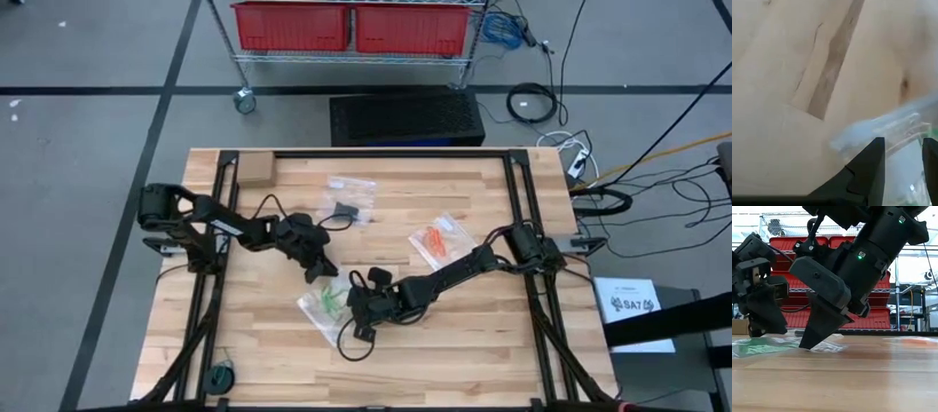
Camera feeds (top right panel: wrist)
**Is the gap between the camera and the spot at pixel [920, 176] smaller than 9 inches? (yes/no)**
yes

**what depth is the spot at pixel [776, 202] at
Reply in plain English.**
Its depth is about 1.4 inches.

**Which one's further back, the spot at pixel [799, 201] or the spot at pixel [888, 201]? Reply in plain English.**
The spot at pixel [888, 201] is the farther one.

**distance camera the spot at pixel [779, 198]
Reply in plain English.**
Maybe 1.5 inches.

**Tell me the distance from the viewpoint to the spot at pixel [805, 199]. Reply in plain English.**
The camera is 1.4 inches from the spot at pixel [805, 199].

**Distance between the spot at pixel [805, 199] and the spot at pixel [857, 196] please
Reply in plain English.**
Roughly 0.9 inches in a straight line.

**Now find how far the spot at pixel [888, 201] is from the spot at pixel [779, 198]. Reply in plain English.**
Looks like 4.9 inches.

